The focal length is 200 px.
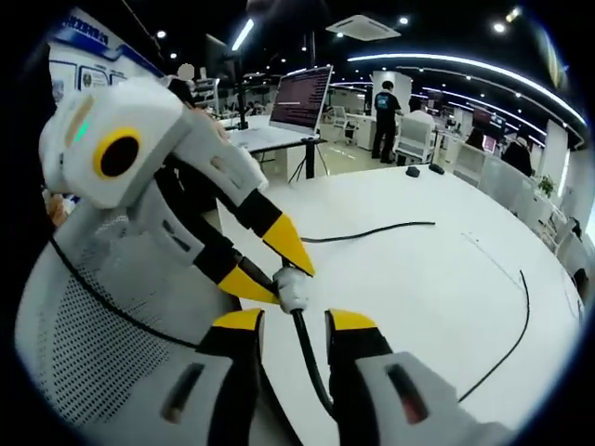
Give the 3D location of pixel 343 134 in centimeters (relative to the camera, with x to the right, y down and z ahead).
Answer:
(115.9, -229.4, 448.2)

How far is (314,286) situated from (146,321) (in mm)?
294

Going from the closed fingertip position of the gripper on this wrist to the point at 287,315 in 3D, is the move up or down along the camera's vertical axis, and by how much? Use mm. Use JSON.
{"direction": "down", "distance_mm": 69}

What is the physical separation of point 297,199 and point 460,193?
733 mm

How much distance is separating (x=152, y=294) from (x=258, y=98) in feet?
17.730

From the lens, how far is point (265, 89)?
4399 millimetres

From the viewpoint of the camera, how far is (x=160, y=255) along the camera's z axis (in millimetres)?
341

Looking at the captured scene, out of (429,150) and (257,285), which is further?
(429,150)

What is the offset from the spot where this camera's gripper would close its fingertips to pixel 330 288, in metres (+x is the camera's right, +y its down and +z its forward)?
(0.049, 0.041, 0.179)

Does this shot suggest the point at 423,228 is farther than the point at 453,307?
Yes

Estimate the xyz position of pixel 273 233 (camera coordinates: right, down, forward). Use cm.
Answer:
(-1.4, 0.5, 11.8)

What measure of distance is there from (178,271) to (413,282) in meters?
0.435

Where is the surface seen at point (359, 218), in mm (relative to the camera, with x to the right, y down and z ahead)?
(152, -16, 466)

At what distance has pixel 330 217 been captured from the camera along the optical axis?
0.468 m

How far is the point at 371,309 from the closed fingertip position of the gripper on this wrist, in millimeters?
192

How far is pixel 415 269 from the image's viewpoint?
1.074 feet

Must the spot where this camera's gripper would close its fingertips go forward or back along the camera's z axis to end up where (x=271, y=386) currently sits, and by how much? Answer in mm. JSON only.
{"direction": "forward", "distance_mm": 51}

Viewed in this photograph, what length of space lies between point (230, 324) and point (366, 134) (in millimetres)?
4569

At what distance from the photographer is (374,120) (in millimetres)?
3509

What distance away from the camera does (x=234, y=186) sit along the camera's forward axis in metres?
0.111

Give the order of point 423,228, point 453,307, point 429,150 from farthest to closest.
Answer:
point 429,150
point 423,228
point 453,307

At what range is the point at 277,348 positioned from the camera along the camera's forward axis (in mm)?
221

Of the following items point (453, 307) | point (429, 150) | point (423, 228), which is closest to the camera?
point (453, 307)

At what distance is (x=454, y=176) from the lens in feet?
2.737

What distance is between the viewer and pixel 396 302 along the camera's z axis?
0.273 m

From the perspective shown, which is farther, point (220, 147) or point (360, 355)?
point (220, 147)

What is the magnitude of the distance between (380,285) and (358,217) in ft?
0.682
